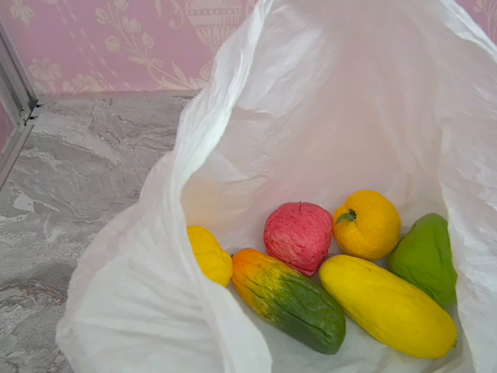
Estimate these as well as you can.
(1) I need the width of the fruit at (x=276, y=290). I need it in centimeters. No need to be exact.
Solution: ~5 centimeters
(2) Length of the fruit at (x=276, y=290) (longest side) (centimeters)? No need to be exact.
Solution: ~11 centimeters
